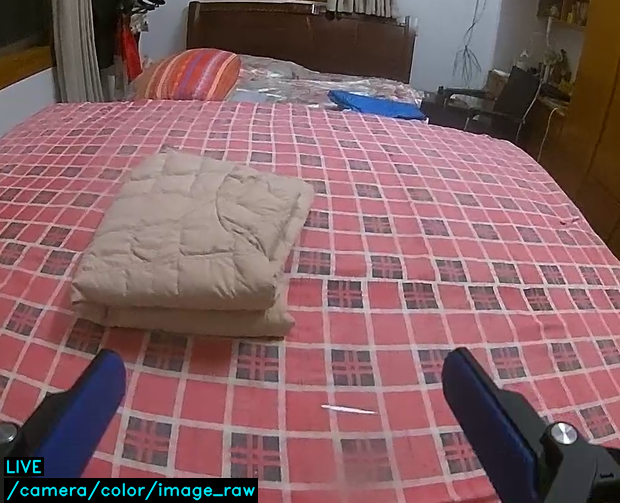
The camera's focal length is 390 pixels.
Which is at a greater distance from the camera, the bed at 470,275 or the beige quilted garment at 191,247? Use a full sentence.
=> Seen from the camera, of the bed at 470,275 and the beige quilted garment at 191,247 the further one is the bed.
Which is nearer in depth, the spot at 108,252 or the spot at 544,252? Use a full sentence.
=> Comparing the spot at 108,252 with the spot at 544,252, the nearer to the camera is the spot at 108,252.
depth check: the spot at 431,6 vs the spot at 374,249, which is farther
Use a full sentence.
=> In terms of distance to the camera, between the spot at 431,6 and the spot at 374,249 the larger belongs to the spot at 431,6.
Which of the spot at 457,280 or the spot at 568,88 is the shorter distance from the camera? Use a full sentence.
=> Comparing how far the spot at 457,280 and the spot at 568,88 are from the camera, the nearer is the spot at 457,280.
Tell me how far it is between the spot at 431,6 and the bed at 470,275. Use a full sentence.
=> The estimated distance from the bed at 470,275 to the spot at 431,6 is 128.7 inches.
